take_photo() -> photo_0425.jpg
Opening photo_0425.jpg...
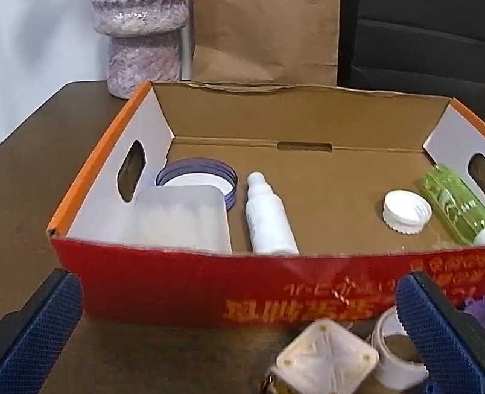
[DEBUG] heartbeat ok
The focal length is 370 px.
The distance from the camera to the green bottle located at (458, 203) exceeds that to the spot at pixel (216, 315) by 71 mm.
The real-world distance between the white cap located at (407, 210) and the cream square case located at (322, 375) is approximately 170 mm.
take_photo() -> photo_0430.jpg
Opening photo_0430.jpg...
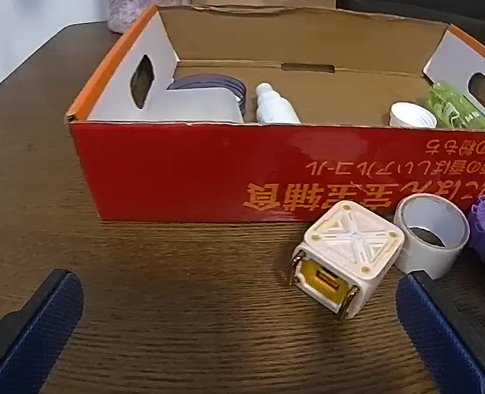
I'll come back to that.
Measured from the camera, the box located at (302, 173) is 184 mm away.
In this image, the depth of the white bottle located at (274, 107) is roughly 259 mm.
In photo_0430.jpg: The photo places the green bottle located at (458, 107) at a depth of 274 mm.
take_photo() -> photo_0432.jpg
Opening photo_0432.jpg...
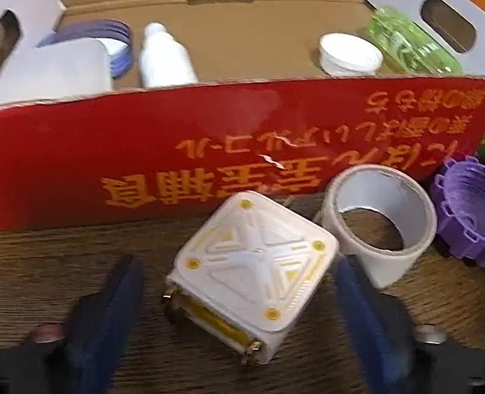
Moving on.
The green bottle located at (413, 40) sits 214 mm from the camera.
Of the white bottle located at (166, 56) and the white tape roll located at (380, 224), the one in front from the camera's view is the white tape roll.
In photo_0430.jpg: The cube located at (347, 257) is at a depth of 156 mm.
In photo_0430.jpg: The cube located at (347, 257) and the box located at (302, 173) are 50 mm apart.
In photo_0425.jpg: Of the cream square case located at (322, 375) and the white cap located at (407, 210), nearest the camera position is the cream square case.
